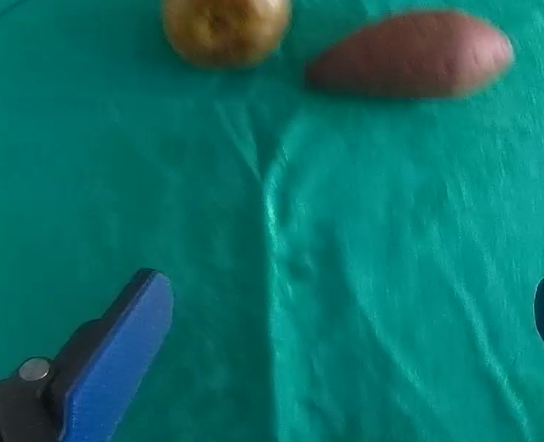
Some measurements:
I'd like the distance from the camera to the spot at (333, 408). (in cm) 15.0
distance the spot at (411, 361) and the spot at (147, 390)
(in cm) 9.5
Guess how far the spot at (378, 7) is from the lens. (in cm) 18.7
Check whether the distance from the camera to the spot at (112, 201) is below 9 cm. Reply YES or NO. NO
